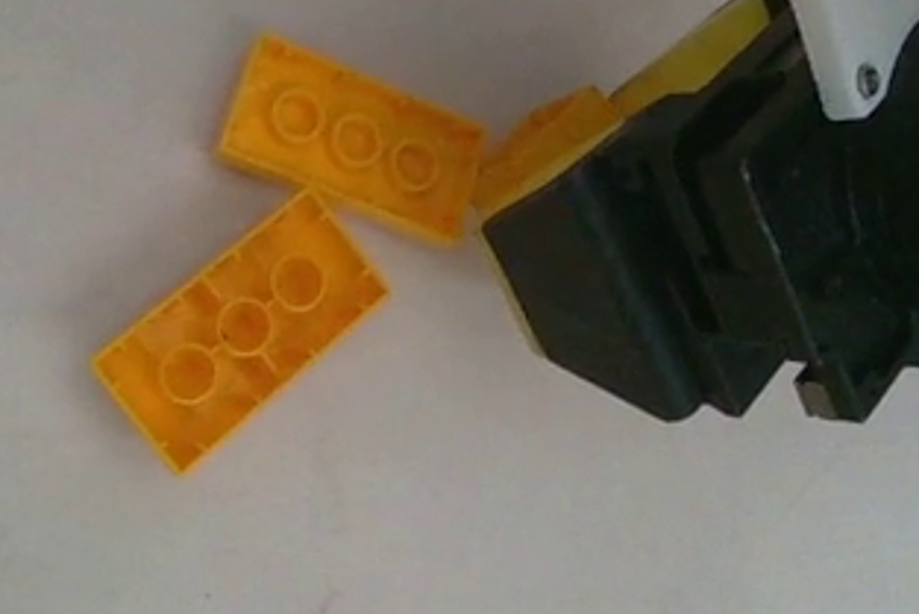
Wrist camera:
Is the yellow brick located at [315, 121] narrow enough to go between the gripper's fingers at their full opening of 70mm?
(A) Yes
(B) No

A

Give the horizontal direction the yellow brick located at [315, 121] has to move in to be centred in the image.
(A) right
(B) left

A

